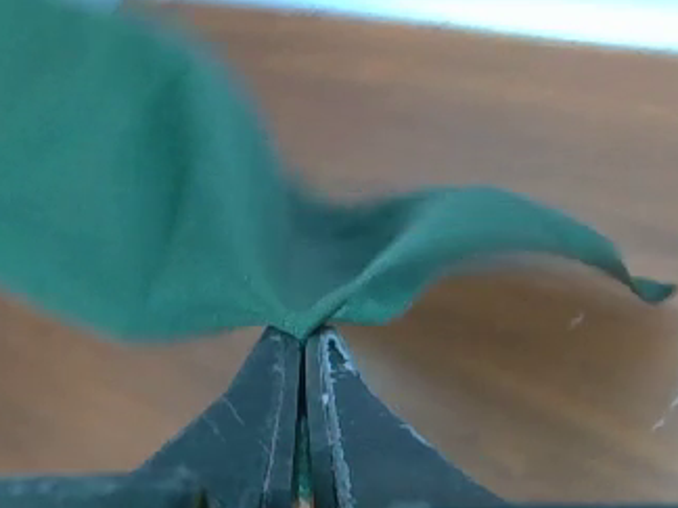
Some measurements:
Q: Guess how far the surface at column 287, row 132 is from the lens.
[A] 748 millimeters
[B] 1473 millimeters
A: [A] 748 millimeters
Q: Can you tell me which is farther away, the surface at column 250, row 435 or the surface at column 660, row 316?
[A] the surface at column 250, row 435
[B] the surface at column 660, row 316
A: [B] the surface at column 660, row 316
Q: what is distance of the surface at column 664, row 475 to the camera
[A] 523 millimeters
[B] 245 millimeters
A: [A] 523 millimeters
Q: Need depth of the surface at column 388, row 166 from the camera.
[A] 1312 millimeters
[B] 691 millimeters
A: [B] 691 millimeters
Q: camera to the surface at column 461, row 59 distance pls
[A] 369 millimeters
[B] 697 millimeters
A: [B] 697 millimeters
